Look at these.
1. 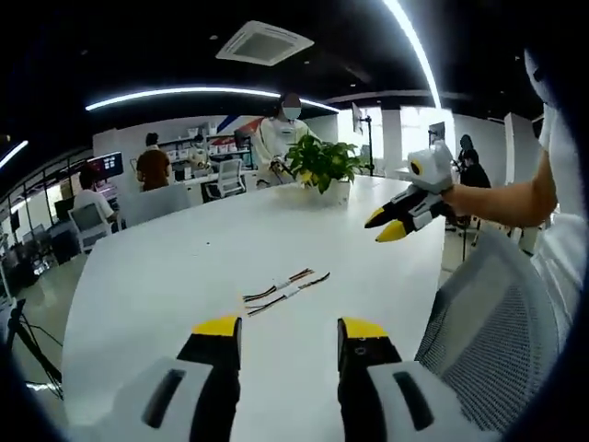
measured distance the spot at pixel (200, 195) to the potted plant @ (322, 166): 2.67 m.
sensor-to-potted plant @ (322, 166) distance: 0.80 m.
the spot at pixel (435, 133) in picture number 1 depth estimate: 2.06 m.
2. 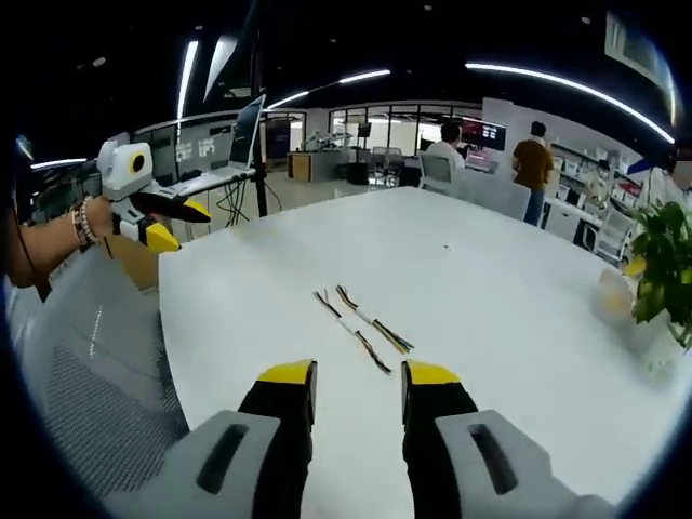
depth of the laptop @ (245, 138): 0.62 m.
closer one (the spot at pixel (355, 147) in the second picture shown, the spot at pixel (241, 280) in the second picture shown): The spot at pixel (241, 280) in the second picture shown.
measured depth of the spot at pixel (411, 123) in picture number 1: 3.92 m.
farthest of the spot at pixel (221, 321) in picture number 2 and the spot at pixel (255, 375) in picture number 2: The spot at pixel (221, 321) in picture number 2.
